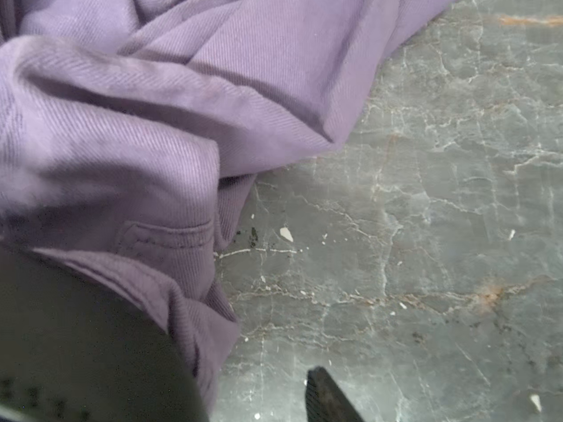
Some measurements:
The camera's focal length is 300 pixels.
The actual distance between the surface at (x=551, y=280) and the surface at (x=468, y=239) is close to 52 millimeters.
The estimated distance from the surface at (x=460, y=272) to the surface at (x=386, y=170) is 68 millimeters.
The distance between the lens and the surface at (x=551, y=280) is 198 millimeters.
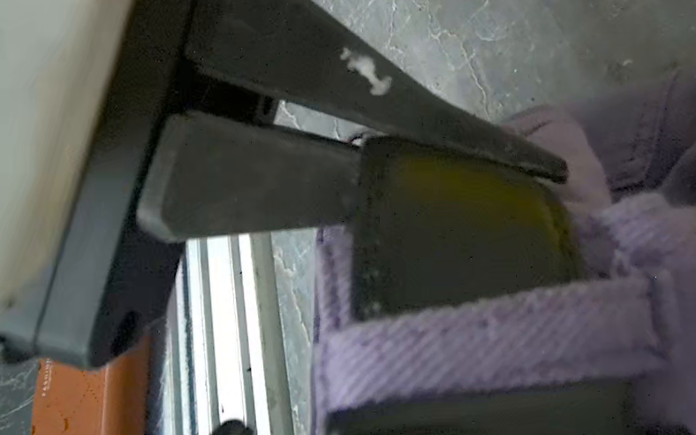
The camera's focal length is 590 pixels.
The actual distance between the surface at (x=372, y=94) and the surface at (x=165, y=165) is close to 38 millimeters.
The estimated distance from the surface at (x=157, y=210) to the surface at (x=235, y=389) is 281 millimeters.
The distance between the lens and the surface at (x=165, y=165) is 111 millimeters.
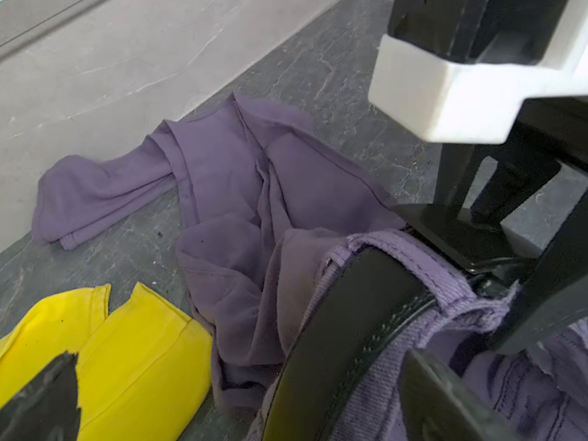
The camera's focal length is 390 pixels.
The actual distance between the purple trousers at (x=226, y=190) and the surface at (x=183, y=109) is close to 220 millimeters.
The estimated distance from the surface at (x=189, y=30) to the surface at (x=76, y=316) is 430 millimeters.
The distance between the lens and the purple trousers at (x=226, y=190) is 517 millimeters.
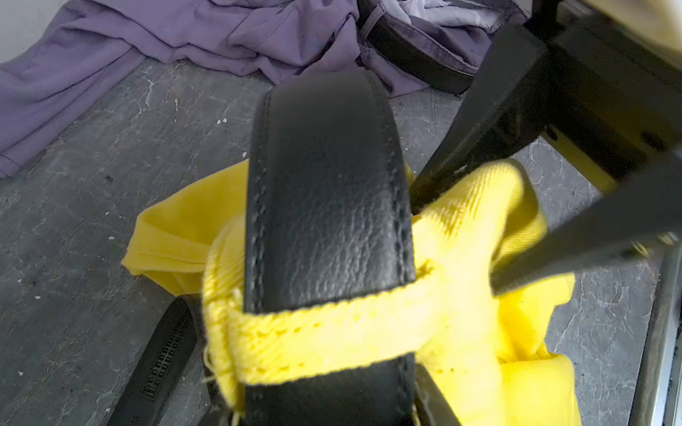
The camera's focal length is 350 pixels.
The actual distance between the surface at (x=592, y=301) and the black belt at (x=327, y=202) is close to 405 millimeters.
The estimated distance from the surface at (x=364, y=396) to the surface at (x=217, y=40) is 467 millimeters.
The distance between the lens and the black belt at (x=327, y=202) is 72 millimeters.
